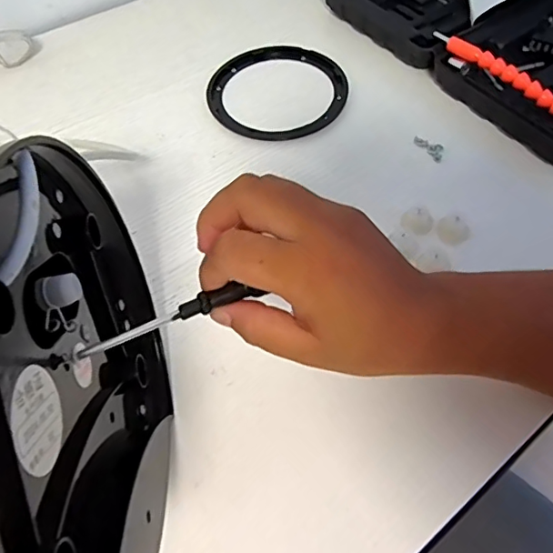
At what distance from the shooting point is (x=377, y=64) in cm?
50.1

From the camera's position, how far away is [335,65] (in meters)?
0.493

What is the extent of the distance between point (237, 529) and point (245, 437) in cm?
4.6

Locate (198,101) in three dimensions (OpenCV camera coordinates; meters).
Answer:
(-0.074, -0.168, 0.483)

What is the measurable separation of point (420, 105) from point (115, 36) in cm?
34.4

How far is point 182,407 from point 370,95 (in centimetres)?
32.0

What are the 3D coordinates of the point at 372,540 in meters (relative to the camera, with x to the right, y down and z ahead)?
(0.053, 0.138, 0.294)

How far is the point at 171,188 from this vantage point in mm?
435

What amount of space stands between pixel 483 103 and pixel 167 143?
28.7cm

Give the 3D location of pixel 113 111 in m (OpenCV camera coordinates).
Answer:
(-0.156, -0.160, 0.496)

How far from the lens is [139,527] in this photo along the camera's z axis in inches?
9.75

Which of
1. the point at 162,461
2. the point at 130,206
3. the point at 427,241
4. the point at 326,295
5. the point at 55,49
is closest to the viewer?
the point at 326,295

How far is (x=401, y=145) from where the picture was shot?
0.441 m

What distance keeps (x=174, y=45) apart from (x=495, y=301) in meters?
0.456

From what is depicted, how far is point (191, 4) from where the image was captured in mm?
587

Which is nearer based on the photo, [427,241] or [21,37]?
[427,241]

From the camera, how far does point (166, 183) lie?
43.9cm

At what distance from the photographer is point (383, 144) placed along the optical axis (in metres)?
0.445

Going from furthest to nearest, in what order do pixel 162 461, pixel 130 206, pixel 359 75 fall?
pixel 359 75 → pixel 130 206 → pixel 162 461

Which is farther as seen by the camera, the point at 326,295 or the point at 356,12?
the point at 356,12

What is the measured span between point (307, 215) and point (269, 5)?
47.4 cm

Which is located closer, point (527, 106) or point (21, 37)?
point (527, 106)

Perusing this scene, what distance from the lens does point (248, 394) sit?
33.7 centimetres
